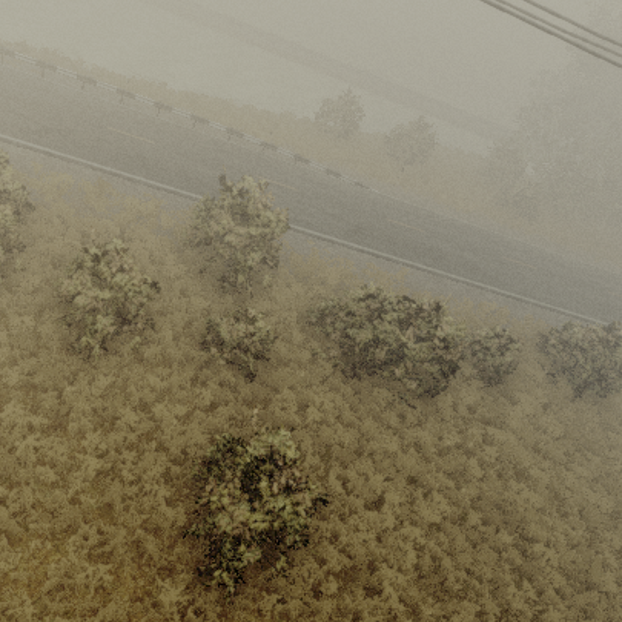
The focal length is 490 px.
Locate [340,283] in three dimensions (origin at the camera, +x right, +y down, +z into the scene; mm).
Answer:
(1069, -1198, 20368)

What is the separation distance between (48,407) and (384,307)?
1017cm

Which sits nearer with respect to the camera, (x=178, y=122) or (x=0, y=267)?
(x=0, y=267)

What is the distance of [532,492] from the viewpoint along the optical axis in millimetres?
15294

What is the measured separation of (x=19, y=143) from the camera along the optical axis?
1791cm

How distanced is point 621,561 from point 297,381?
10.3 m

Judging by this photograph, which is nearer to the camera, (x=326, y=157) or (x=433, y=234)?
(x=433, y=234)

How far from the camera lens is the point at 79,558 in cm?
925

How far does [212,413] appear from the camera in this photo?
1271 centimetres

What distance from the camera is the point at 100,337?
11761mm

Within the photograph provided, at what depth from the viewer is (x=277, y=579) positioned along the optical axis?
1022 cm

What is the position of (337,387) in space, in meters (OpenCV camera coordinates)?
(0.70, 2.32, 15.58)

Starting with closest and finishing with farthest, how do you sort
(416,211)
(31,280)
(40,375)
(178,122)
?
1. (40,375)
2. (31,280)
3. (178,122)
4. (416,211)

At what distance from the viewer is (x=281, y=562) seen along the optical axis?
416 inches

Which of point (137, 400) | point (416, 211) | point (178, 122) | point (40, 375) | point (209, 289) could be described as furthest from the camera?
point (416, 211)

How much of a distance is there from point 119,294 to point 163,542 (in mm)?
5714

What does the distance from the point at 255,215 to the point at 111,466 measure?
8493 mm

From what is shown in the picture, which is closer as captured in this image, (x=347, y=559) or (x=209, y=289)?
(x=347, y=559)

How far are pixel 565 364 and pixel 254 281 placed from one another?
14.4 metres

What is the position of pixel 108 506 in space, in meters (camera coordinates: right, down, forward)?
(-4.31, 4.08, 10.17)

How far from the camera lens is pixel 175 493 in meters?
11.0
